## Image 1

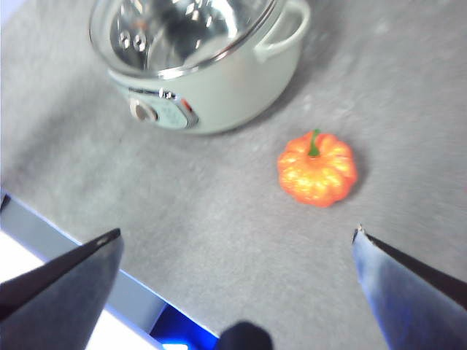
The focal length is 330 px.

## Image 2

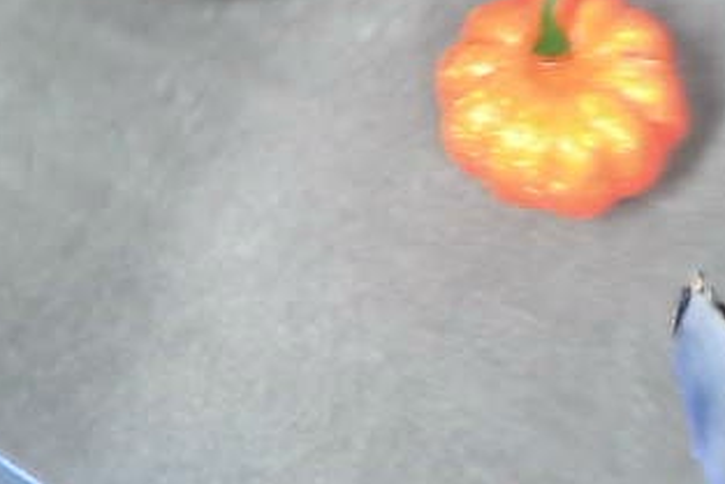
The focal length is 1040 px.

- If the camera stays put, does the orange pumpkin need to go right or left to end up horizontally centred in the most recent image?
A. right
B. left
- B. left
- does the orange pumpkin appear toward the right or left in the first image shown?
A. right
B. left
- A. right
